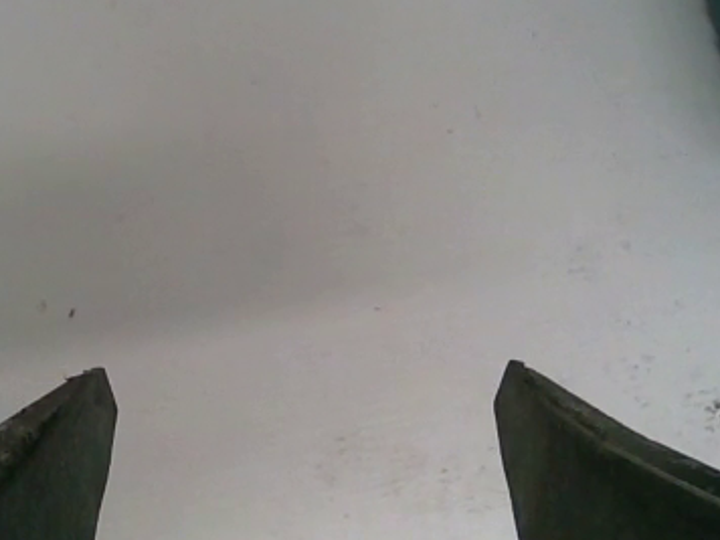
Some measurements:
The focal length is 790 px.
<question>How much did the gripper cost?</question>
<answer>Can't tell from the photo.</answer>
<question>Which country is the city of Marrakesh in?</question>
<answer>Marrakesh is in Morocco.</answer>
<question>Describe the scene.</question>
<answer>A pale, greyish-white surface fills most of the view, with scattered specks and smudges and a soft shadow across it. Two dark gripper fingers reach in from the lower left and lower right corners. A bit of something dark shows at the top right edge.</answer>
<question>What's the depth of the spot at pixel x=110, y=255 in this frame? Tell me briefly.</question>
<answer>It's 29.6 centimetres away.</answer>
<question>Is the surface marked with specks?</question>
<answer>Yes, there are small dark specks and smudges on it.</answer>
